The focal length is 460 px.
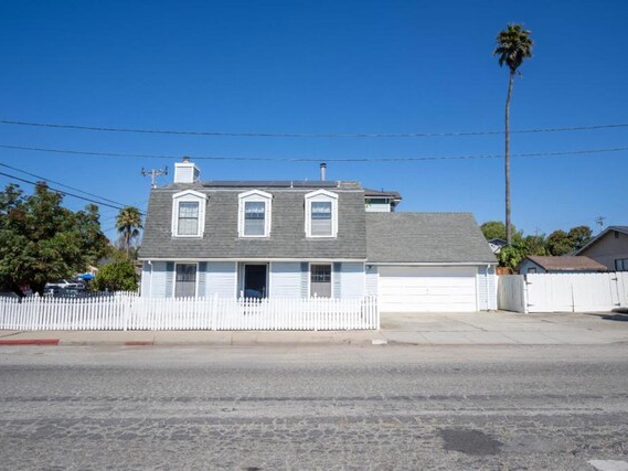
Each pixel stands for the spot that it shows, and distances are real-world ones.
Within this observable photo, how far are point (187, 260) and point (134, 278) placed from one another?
9.34m

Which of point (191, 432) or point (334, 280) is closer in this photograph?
point (191, 432)

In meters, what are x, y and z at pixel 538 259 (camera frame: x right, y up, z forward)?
(15.33, -1.66, 30.87)

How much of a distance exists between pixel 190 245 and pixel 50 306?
5.73m

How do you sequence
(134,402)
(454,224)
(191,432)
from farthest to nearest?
1. (454,224)
2. (134,402)
3. (191,432)

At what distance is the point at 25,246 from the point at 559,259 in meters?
30.6

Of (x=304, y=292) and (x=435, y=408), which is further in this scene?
(x=304, y=292)

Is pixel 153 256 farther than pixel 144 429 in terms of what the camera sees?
Yes

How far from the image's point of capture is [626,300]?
21458mm

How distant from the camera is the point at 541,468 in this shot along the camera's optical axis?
166 inches

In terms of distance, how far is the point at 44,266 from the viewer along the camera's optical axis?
659 inches

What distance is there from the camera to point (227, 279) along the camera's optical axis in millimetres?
19788

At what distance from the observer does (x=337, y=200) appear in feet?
66.2

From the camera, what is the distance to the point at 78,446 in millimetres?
4904

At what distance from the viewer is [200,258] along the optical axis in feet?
63.5

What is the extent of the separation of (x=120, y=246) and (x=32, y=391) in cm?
6874

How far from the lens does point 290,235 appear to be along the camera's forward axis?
1989 cm

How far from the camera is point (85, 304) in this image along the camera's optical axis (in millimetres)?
15722

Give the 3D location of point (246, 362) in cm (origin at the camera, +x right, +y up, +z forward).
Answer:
(-147, -278, 1010)

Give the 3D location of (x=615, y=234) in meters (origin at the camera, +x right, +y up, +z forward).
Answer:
(20.70, 0.07, 30.82)

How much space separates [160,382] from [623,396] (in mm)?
7362

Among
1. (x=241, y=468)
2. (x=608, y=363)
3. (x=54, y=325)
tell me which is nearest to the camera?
(x=241, y=468)

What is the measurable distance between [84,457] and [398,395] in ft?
13.8
